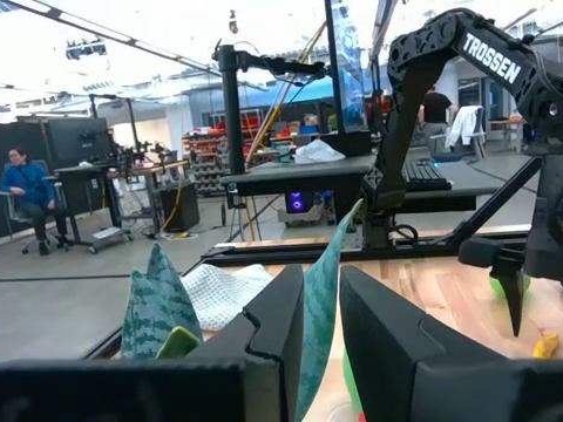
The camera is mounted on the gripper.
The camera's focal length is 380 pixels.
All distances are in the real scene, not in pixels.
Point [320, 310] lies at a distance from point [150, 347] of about 2.8 inches.
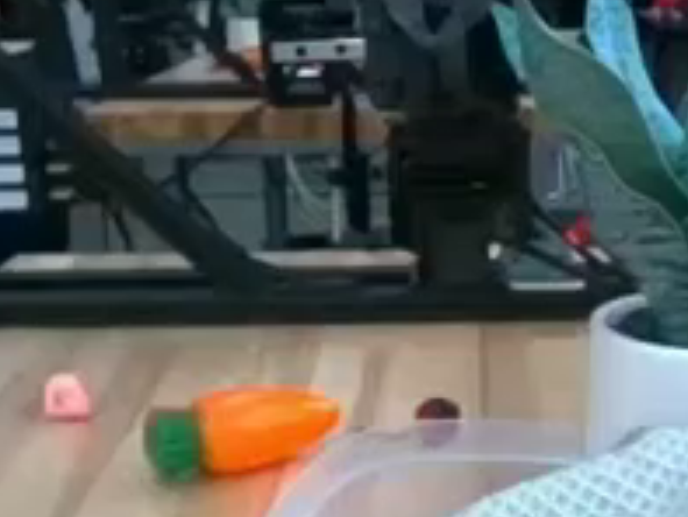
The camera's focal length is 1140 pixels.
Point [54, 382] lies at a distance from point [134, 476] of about 4.1 inches.
